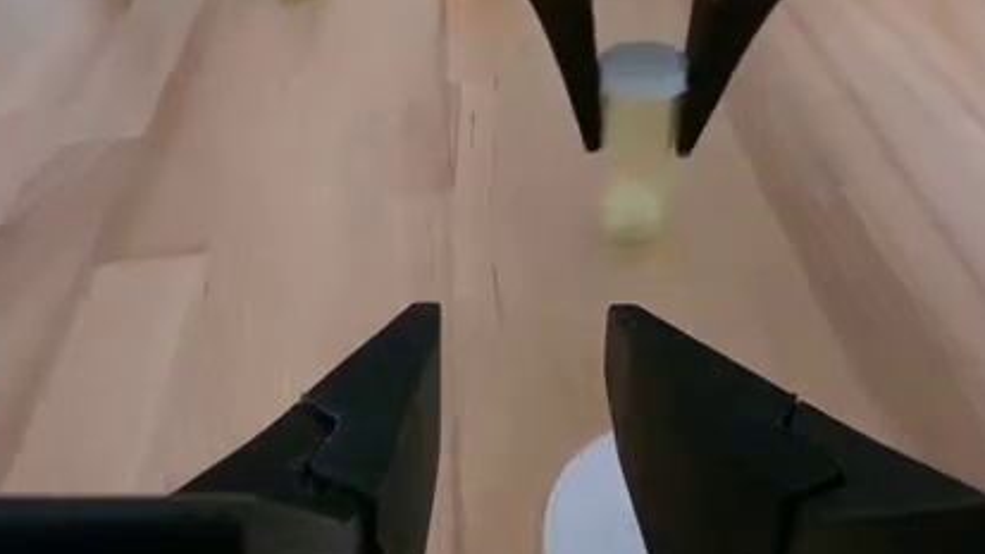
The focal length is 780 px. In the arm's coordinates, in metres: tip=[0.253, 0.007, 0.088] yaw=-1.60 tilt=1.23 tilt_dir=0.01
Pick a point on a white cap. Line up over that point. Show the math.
White cap: at (642, 65)
Spot straight below the gripper: below the image
Offset right in the image ≈ 0.038 m
Offset up in the image ≈ 0.131 m
Image right, in the arm's axes = (cos(yaw), sin(yaw)) = (cos(-1.60), sin(-1.60)) = (-0.029, -1.000)
Image up, in the arm's axes = (-sin(yaw), cos(yaw)) = (1.000, -0.029)
Move = offset right × image right + offset up × image up = 0.038 × (-0.029, -1.000) + 0.131 × (1.000, -0.029) = (0.130, -0.042) m
New position = tip + move = (0.253, 0.007) + (0.130, -0.042) = (0.383, -0.035) m
Length of the move = √(0.130² + (-0.042)²) = 0.137 m
Lined up before moving (within 0.02 m)? 0.137 ≥ 0.02, so no
